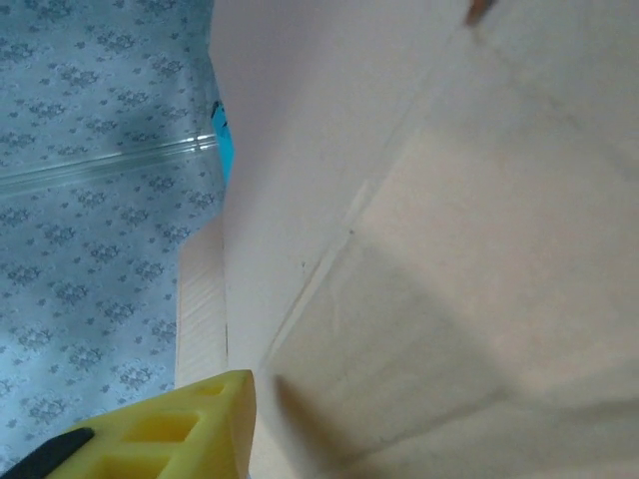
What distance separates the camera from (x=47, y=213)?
28.07 inches

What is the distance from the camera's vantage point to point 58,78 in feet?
1.901

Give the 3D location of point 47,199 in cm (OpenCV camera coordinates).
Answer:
(-51.2, -7.7, 72.2)

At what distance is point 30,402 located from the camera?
0.597 meters

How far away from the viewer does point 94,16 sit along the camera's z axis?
51.9cm

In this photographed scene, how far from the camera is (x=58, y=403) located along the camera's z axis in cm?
60.4

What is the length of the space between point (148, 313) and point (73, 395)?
16.3 cm

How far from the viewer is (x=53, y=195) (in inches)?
28.65

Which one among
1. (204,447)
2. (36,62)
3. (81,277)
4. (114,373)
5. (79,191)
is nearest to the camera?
(204,447)

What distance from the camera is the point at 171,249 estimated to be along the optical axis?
2.422 ft

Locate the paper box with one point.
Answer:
[449, 199]

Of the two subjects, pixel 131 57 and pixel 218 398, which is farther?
pixel 131 57

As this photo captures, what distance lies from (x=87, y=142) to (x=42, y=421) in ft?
1.563

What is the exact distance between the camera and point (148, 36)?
0.574 meters

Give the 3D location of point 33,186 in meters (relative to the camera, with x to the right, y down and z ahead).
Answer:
(-0.537, -0.101, 0.721)

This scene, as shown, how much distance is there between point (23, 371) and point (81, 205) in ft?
0.988

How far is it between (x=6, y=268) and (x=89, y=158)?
243 mm

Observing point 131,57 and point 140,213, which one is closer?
point 131,57
